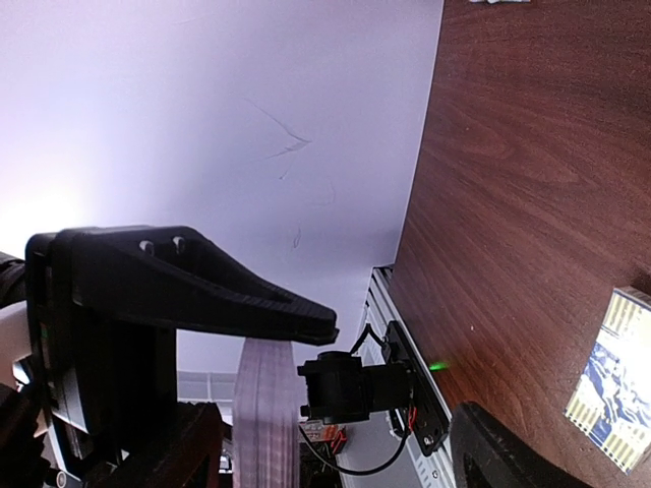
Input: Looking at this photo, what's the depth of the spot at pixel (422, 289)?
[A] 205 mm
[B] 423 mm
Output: B
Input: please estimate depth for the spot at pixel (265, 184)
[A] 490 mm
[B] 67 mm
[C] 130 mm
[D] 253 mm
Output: A
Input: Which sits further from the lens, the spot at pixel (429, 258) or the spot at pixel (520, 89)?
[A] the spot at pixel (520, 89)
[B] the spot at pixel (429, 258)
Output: B
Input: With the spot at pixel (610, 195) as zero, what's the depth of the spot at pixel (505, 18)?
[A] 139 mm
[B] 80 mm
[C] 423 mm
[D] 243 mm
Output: B
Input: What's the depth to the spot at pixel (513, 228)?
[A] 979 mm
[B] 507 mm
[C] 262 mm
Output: C
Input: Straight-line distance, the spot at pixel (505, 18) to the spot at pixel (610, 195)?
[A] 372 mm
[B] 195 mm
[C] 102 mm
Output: B
